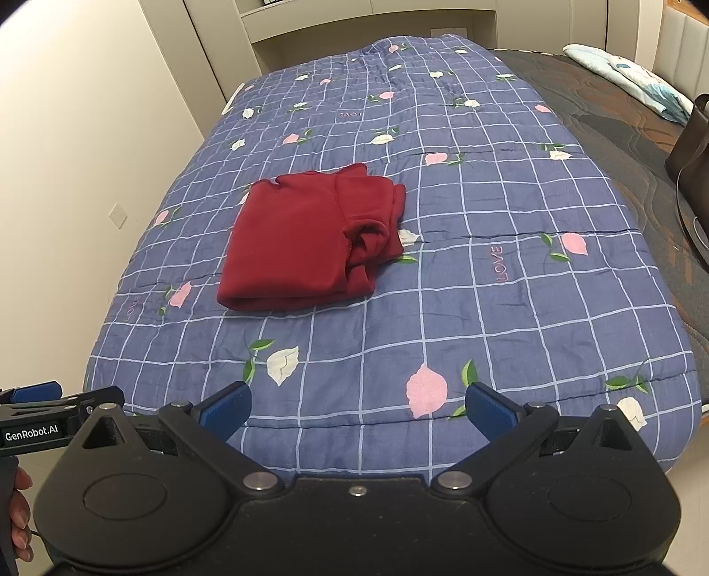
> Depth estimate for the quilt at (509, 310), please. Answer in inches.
~14.1 inches
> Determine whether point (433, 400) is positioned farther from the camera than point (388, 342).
no
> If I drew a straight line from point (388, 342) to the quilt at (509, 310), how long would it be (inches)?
~5.8 inches
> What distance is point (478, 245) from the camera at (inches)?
~16.6 inches
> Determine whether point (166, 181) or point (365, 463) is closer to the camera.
point (365, 463)
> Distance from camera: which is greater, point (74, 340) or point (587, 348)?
point (74, 340)
